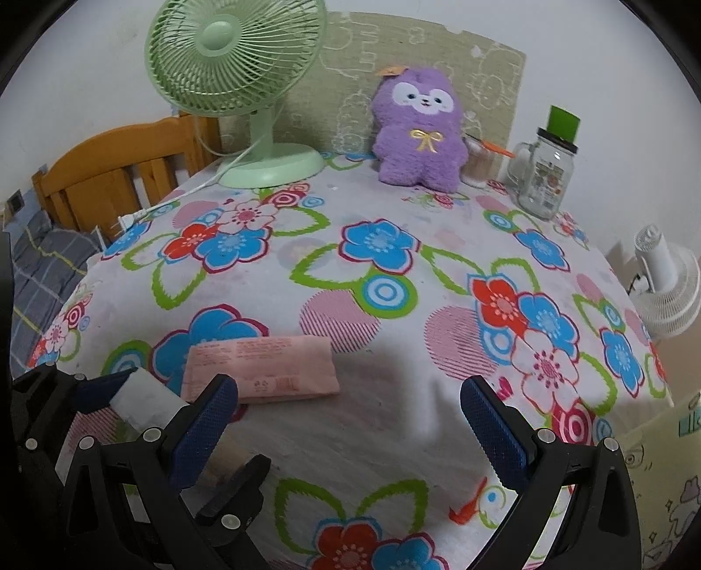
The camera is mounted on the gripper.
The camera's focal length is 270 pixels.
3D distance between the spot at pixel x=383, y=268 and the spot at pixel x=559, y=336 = 17.0cm
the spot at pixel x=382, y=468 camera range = 11.8cm
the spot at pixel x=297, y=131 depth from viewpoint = 42.9cm
